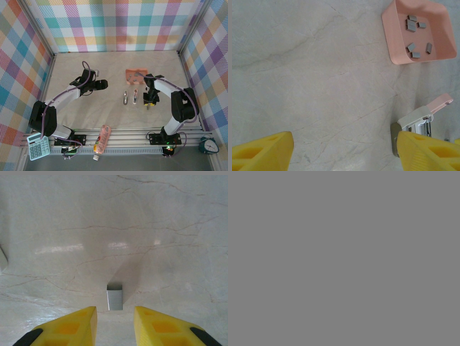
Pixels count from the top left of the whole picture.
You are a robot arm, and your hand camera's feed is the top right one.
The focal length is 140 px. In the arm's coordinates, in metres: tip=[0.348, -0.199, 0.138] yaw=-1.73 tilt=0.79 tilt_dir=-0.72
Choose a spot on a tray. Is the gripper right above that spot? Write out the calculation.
Tray: pixel (392, 42)
Where the gripper would land: (305, 125)
Gap right in the image ≈ 0.154 m
Gap up in the image ≈ 0.148 m
Image right, in the arm's axes = (cos(yaw), sin(yaw)) = (cos(-1.73), sin(-1.73)) = (-0.159, -0.987)
Image up, in the arm's axes = (-sin(yaw), cos(yaw)) = (0.987, -0.159)
Move = gap right × image right + gap up × image up = 0.154 × (-0.159, -0.987) + 0.148 × (0.987, -0.159) = (0.122, -0.176) m
Target = tip + move = (0.348, -0.199) + (0.122, -0.176) = (0.470, -0.375) m
Length of the move = √(0.122² + (-0.176)²) = 0.214 m
Lined up (within 0.02 m)? 0.214 ≥ 0.02, so no
